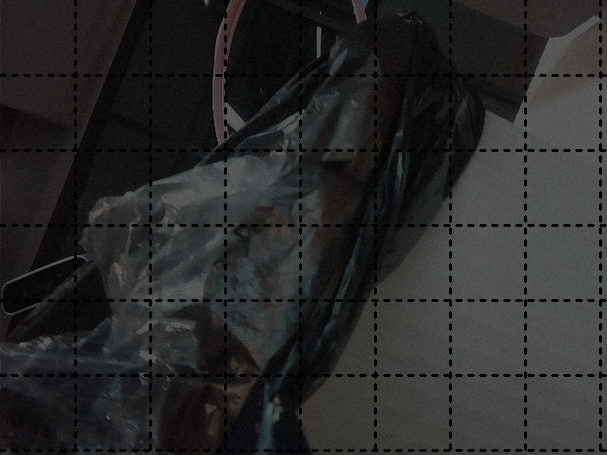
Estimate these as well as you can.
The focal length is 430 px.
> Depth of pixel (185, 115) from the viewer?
3.23 m
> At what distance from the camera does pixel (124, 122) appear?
3.13 m
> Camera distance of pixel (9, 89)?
2.17 m
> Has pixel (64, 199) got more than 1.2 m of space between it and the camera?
Yes
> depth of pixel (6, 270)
2.77 m
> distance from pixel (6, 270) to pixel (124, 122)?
1.25 m
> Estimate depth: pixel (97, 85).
2.72 m
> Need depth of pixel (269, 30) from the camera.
3.17 m
